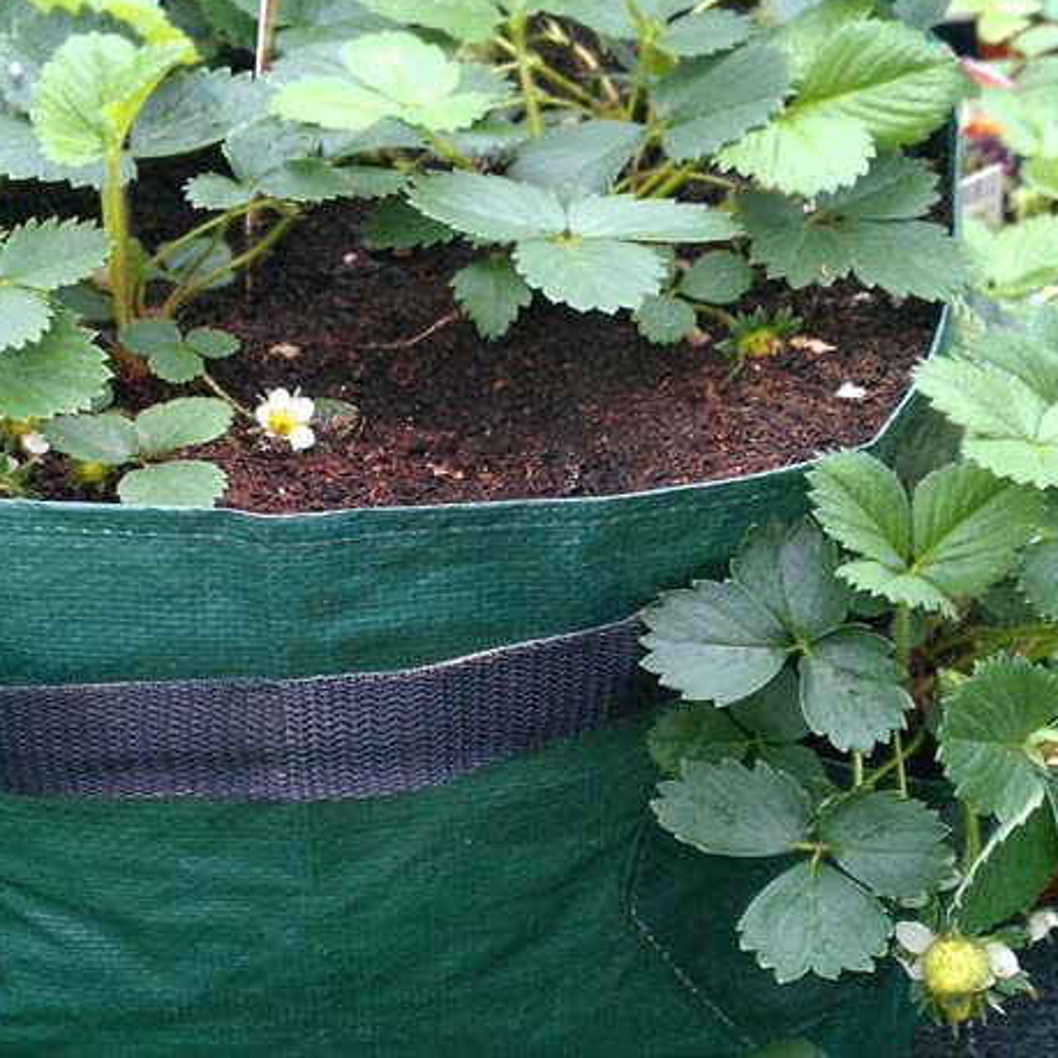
> What's the distance from my viewpoint to the black webbing strap?
57.7 cm
> Give me the range from the camera to the green grow bag at (239, 777).
58.5 cm
> How far apart are the green grow bag at (239, 777) and the surface at (123, 615) in real space, point to point?
4.7 cm
